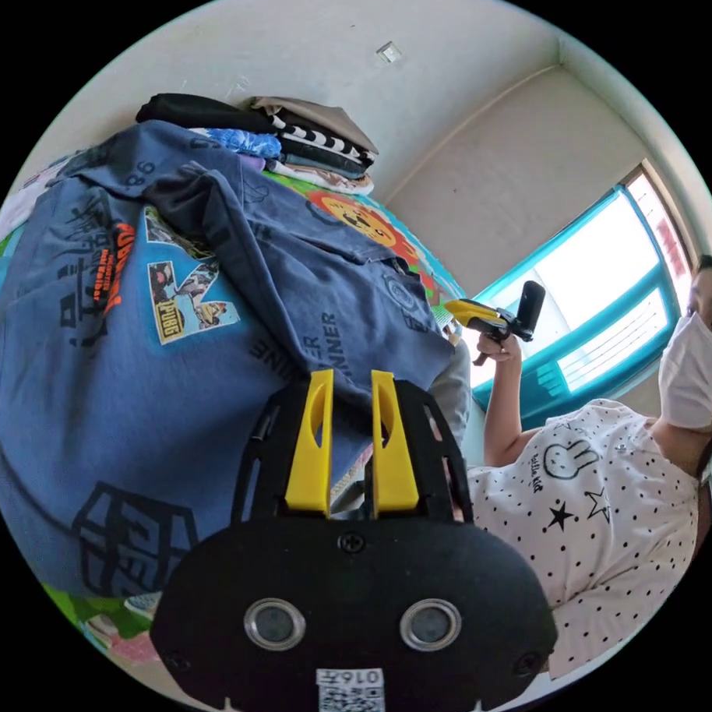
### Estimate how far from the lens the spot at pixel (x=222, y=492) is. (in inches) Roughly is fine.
5 inches.

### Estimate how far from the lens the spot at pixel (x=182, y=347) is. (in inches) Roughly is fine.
6 inches.

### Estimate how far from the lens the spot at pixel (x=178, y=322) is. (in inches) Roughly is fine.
7 inches.

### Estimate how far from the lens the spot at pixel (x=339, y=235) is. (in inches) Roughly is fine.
18 inches.

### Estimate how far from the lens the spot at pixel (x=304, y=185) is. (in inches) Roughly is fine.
26 inches.

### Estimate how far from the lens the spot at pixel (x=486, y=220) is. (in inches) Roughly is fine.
60 inches.

